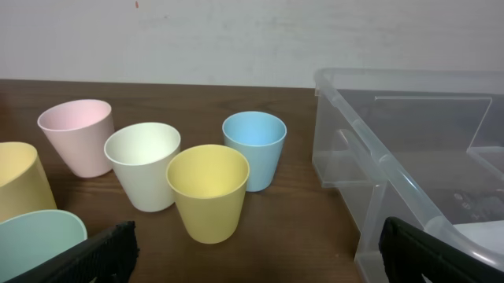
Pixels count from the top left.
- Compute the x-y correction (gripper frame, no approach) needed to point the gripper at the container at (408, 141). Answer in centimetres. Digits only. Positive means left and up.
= [-25.0, -10.8]
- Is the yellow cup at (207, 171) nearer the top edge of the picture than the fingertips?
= yes
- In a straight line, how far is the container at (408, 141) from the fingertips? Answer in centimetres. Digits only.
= 40.5
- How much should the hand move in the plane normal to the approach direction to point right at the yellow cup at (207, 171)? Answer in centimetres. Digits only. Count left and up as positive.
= [5.0, -8.0]
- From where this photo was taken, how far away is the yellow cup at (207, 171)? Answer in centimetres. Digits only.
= 28.0
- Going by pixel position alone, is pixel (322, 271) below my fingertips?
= yes
